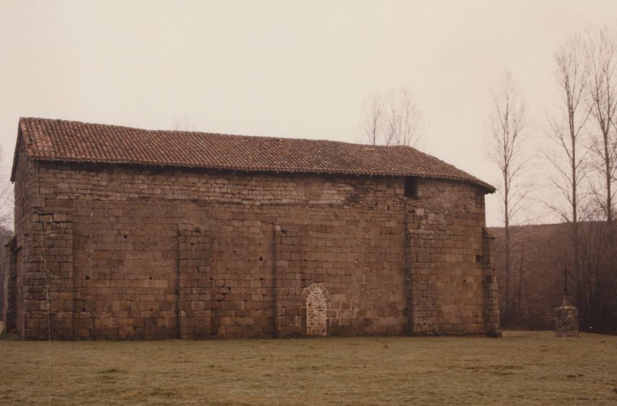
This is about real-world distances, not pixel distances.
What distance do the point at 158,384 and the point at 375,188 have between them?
45.4ft

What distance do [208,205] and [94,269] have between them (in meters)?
3.81

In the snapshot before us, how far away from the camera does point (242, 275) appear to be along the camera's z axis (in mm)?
23375

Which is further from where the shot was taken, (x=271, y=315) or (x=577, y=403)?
(x=271, y=315)

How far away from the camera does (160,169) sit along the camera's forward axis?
74.7ft

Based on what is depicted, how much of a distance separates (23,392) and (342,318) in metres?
13.7

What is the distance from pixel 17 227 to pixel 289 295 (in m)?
9.08

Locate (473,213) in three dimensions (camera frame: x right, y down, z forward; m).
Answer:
(5.63, 0.37, 26.33)

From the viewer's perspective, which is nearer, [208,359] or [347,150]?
[208,359]

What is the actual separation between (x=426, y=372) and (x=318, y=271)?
32.4ft

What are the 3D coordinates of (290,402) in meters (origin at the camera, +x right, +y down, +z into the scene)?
(-0.26, 2.86, 11.11)

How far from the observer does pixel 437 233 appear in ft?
83.3

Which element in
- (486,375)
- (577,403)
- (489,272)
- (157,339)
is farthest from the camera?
(489,272)

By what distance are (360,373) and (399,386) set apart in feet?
5.59

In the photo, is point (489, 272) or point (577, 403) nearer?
point (577, 403)

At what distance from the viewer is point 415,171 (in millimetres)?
25219

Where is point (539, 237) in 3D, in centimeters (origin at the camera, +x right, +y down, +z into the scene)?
(1563, 234, 5234)

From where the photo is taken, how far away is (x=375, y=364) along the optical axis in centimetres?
1570

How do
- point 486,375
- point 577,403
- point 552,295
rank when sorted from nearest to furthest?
1. point 577,403
2. point 486,375
3. point 552,295

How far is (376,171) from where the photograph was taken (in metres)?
24.7

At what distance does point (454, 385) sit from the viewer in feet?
41.8

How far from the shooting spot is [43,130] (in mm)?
23391

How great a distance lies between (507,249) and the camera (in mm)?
37688
